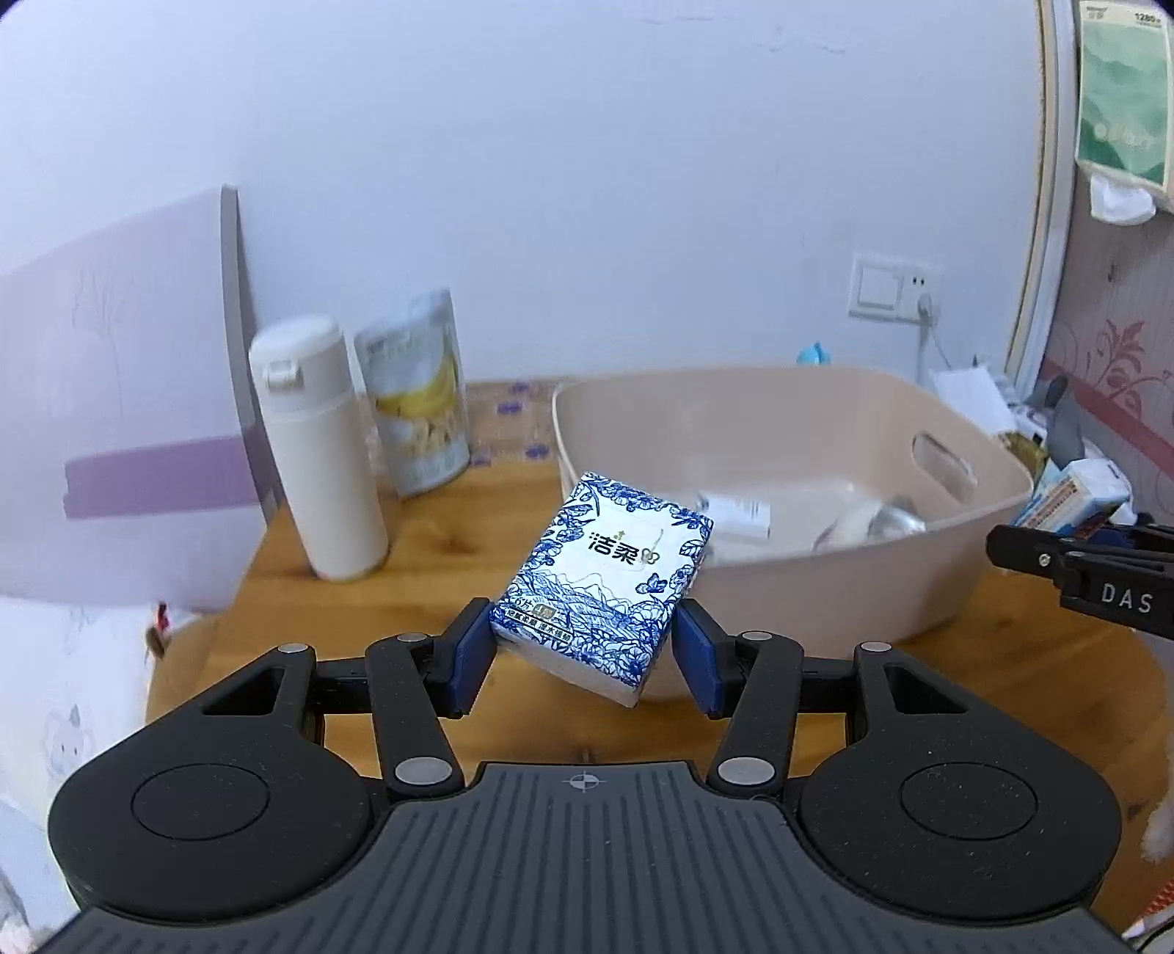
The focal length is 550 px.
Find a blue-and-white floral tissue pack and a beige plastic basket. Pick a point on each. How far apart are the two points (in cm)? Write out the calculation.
Blue-and-white floral tissue pack: pixel (588, 604), depth ~ 14.1 cm
Beige plastic basket: pixel (808, 442), depth ~ 43.6 cm
Difference across the image ~ 20.0 cm
Depth difference = 43.6 - 14.1 = 29.5 cm
Total distance = sqrt(difference across the image**2 + depth difference**2) = sqrt(20.0**2 + 29.5**2) = 35.6 cm
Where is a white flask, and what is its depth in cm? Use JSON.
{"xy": [299, 369], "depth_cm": 28.0}
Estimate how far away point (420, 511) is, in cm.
44.3
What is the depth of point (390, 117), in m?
0.479
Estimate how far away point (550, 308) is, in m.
0.631
